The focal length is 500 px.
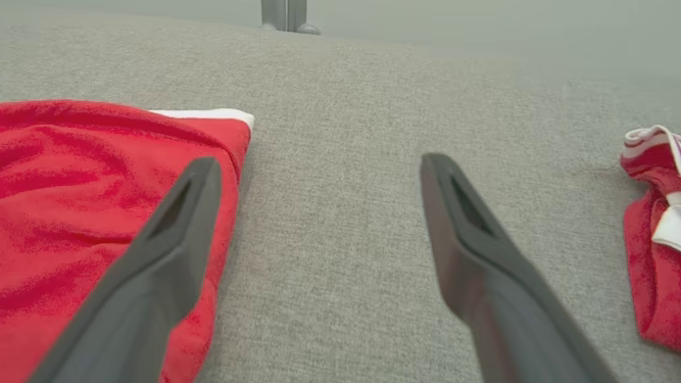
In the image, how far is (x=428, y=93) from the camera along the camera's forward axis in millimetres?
370

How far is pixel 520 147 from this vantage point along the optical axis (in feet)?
1.062

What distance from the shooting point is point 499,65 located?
0.429 meters

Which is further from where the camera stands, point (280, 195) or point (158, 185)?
point (280, 195)

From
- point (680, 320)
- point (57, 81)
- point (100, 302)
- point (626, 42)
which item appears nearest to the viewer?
point (100, 302)

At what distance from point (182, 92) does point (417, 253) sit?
0.647 feet

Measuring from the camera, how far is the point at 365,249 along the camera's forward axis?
249 millimetres

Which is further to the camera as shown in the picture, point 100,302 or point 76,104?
point 76,104

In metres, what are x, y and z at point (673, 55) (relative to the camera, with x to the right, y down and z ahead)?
(0.471, -0.193, 0.731)

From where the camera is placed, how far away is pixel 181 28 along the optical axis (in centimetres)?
45.2

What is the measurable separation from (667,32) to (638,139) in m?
0.554

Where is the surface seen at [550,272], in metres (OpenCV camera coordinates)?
(0.097, 0.037, 0.249)

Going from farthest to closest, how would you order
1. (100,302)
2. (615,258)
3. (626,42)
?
(626,42) > (615,258) > (100,302)

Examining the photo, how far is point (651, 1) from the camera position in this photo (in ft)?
2.248

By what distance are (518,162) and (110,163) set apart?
230mm

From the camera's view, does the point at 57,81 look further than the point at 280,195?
Yes

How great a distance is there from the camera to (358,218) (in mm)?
264

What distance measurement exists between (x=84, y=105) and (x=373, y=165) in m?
0.161

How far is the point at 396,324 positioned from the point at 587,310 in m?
0.085

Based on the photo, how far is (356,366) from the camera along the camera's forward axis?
209mm

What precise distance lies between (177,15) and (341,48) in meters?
0.466

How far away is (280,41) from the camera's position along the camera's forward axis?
439mm

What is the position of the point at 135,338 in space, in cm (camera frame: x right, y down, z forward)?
(-2.8, 2.0, 6.9)
